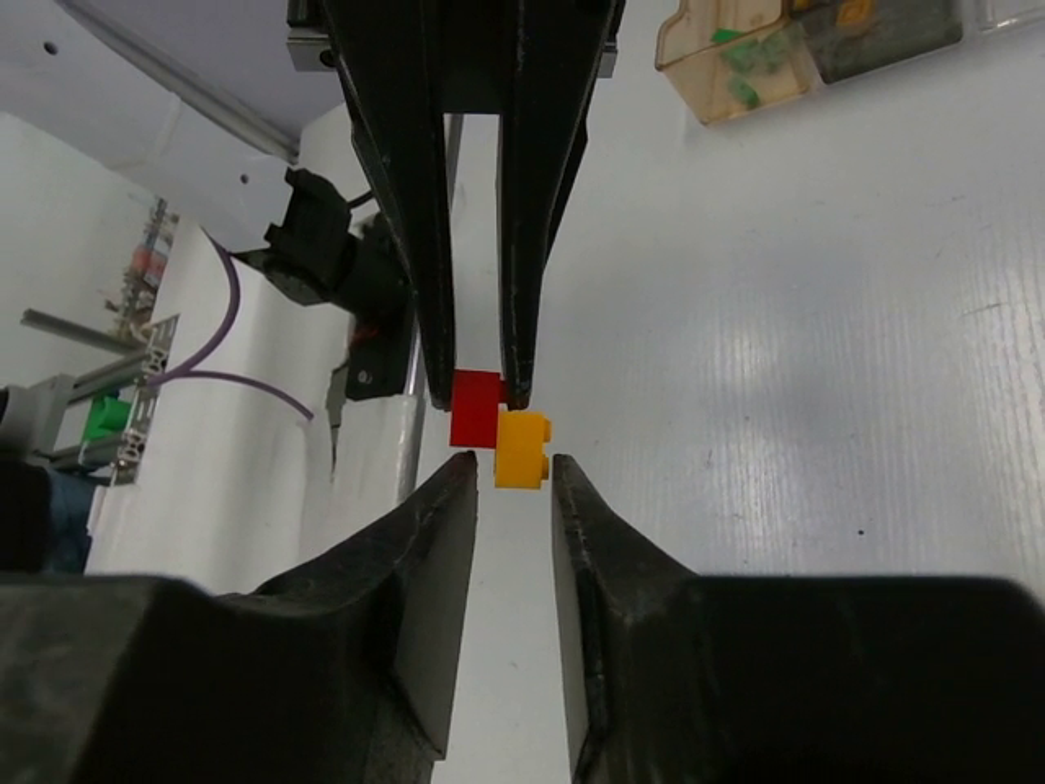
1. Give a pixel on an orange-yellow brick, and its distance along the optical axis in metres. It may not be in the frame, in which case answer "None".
column 523, row 449, 0.133 m
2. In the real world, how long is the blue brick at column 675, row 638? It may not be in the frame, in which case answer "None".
None
